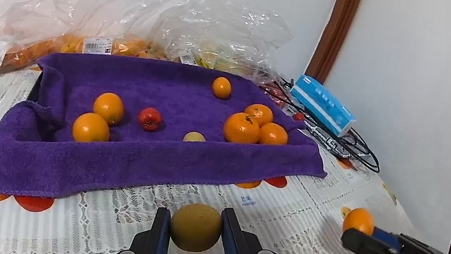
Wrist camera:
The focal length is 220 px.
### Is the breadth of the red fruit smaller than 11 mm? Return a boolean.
False

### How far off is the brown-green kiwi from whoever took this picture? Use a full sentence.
In this image, the depth of the brown-green kiwi is roughly 104 mm.

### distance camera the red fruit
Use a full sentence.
From the viewpoint of this photo, the red fruit is 219 mm away.

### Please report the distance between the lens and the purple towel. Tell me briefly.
The purple towel is at a depth of 163 mm.

